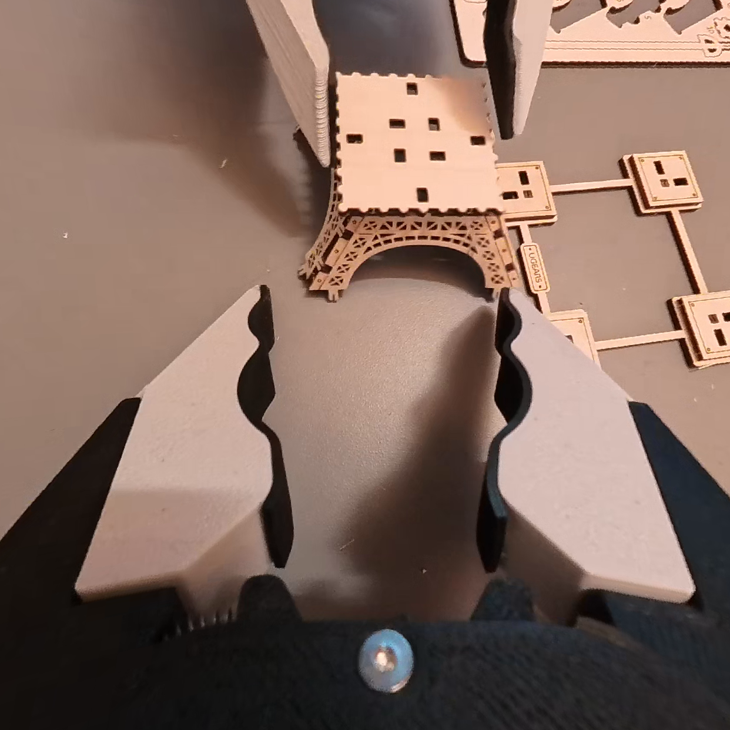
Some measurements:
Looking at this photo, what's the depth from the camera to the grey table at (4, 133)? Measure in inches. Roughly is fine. Somewhere near 6 inches.
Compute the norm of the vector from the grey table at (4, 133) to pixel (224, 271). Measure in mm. That's roughly 90 millimeters.
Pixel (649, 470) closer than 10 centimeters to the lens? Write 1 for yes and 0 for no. 1
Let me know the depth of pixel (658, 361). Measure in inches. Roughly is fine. I'd say 6 inches.
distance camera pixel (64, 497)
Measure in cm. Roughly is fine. Close to 7 centimeters.
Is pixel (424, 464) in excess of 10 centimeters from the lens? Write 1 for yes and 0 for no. 1
